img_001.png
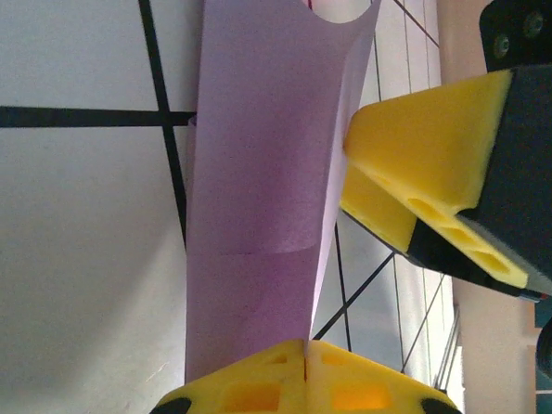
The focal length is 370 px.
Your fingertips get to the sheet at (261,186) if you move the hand 0.012 m left, 0.032 m up and 0.039 m forward.
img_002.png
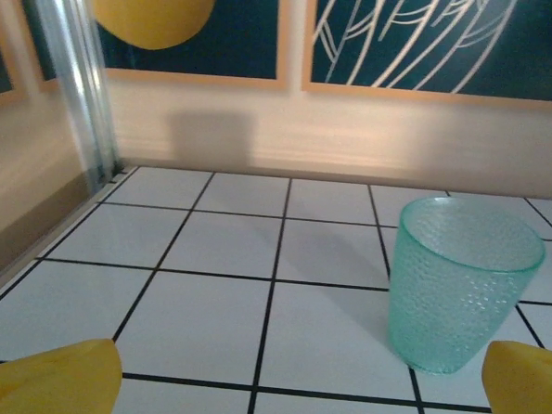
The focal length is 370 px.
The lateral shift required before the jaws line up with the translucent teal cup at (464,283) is 0.083 m right.
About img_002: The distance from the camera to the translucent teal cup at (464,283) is 0.182 m.
